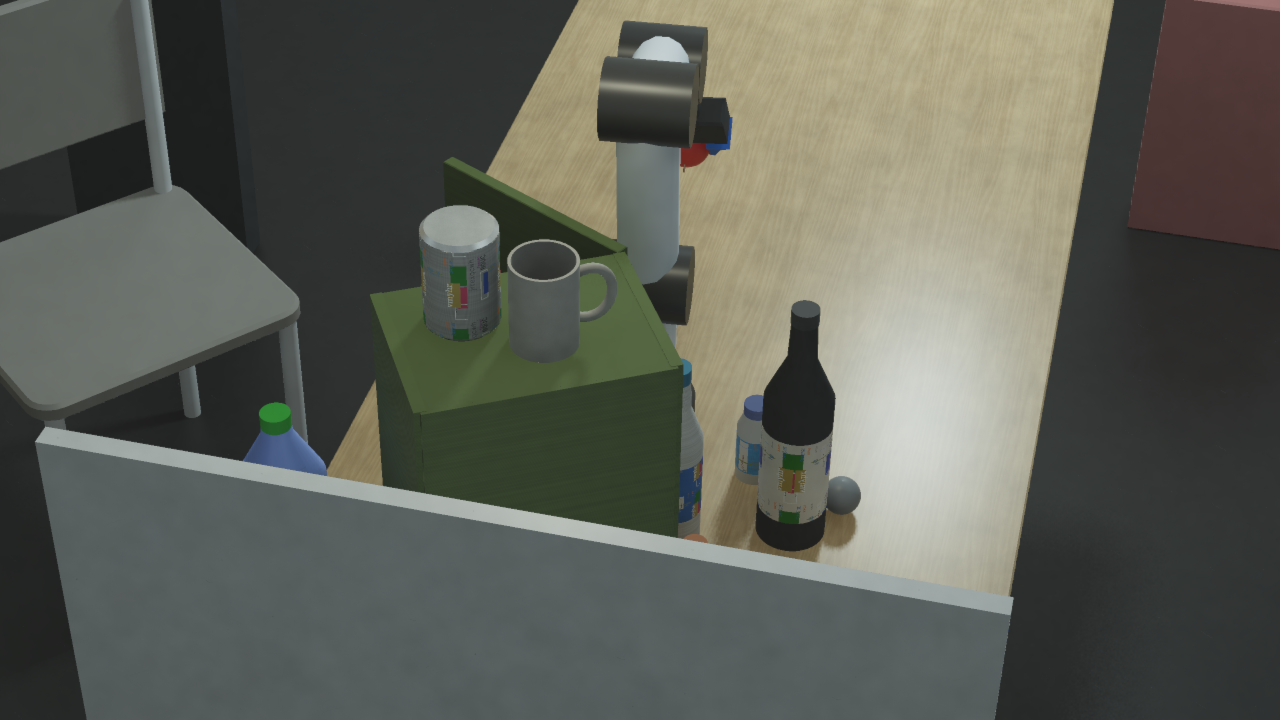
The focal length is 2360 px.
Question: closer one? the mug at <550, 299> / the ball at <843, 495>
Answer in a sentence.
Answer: It looks like the mug is nearer.

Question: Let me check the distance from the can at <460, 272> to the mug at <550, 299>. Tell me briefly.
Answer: Just about 9 centimeters.

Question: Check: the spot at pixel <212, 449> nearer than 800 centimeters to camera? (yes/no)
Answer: Yes

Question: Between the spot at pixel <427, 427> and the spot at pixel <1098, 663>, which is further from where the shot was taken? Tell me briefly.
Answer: The spot at pixel <1098, 663>.

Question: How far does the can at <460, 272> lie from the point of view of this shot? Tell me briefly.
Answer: Looks like 217 centimeters.

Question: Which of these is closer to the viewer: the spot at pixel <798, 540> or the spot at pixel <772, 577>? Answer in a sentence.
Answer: That would be the spot at pixel <772, 577>.

